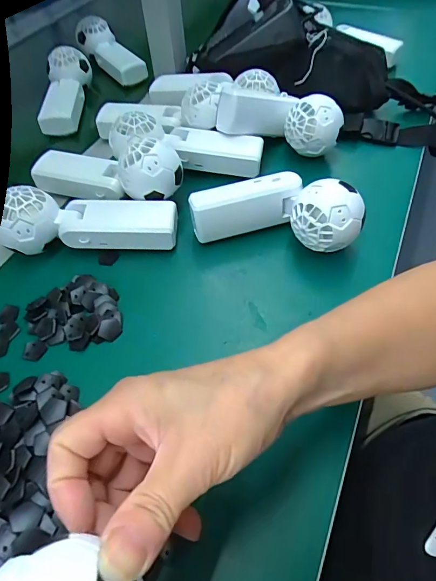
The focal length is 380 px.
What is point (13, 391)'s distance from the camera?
0.287 m

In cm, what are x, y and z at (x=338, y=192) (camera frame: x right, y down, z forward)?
(10.2, -8.3, 32.2)

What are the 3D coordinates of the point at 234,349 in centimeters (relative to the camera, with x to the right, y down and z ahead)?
(1.4, 4.8, 31.0)

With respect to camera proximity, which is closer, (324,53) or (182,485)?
(182,485)

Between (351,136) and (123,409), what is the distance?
43.0 centimetres

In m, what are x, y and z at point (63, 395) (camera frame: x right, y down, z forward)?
(-0.116, 0.079, 0.288)

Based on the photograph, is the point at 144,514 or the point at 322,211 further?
the point at 322,211

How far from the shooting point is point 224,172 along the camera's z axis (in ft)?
1.408

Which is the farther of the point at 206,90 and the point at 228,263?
the point at 206,90

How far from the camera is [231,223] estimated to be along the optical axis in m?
0.366

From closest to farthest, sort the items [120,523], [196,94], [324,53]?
[120,523], [196,94], [324,53]

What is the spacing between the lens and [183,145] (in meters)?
0.419

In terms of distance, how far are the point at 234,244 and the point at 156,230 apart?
3.08 inches

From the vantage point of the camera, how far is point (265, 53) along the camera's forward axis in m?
0.503

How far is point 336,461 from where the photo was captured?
0.263m

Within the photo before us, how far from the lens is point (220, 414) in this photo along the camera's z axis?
167 millimetres

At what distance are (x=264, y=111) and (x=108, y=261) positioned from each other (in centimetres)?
23.7

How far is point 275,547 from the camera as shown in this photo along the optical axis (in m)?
0.246

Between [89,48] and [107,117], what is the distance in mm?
268

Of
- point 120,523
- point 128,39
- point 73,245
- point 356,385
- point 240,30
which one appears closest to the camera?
point 120,523

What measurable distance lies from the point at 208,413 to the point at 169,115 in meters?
0.411

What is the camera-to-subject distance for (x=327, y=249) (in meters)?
0.343

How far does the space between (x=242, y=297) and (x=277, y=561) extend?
0.193m
